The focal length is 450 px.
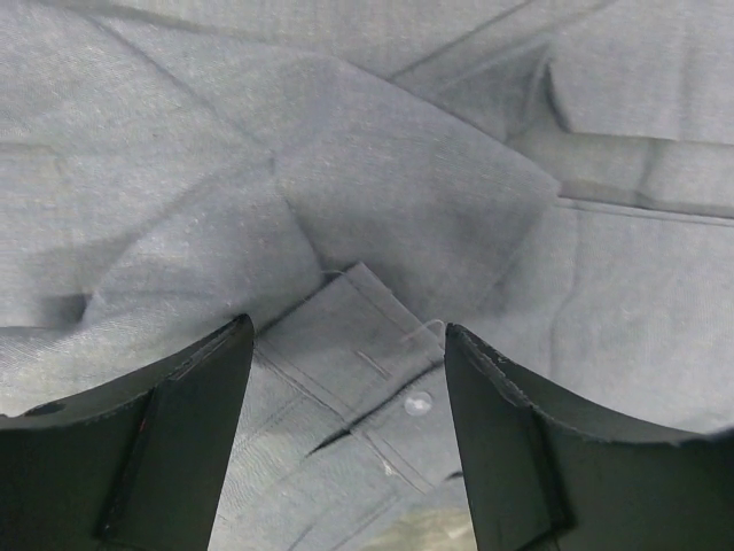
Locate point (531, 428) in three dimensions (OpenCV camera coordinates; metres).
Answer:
(0.028, 0.025, 0.074)

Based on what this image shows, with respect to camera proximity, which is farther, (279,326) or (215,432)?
(279,326)

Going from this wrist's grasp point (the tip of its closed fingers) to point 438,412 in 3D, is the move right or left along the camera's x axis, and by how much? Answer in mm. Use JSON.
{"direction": "right", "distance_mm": 36}

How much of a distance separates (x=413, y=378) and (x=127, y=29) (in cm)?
15.9

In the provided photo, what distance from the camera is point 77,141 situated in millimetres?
163

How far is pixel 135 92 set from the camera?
15.7 centimetres

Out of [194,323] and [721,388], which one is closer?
[194,323]

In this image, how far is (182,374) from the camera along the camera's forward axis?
96mm

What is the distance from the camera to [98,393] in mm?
85

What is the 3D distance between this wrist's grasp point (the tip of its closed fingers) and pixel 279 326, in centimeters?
2.5

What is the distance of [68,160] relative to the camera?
16.6 cm

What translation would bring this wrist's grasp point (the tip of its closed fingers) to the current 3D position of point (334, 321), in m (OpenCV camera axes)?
(-0.005, -0.002, 0.008)

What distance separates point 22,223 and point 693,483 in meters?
0.215

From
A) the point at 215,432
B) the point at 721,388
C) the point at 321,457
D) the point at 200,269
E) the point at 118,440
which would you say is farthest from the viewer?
the point at 721,388

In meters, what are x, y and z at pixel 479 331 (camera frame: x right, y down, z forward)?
(0.049, 0.023, 0.194)

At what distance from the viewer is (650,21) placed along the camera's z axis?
15.6cm

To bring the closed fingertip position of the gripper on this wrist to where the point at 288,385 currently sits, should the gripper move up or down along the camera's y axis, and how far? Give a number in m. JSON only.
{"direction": "down", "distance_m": 0.022}

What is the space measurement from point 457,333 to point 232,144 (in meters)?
0.101

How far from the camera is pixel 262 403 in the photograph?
0.168m

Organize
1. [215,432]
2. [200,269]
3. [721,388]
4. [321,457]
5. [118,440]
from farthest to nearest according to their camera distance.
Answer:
[721,388]
[321,457]
[200,269]
[215,432]
[118,440]

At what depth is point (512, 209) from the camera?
14.9 cm

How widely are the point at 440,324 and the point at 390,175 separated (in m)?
0.062

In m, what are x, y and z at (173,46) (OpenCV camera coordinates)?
(-0.065, -0.079, 0.151)

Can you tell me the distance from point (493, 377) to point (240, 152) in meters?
0.115

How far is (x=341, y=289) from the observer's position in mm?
152

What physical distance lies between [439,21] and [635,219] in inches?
4.18

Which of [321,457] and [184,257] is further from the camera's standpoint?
[321,457]
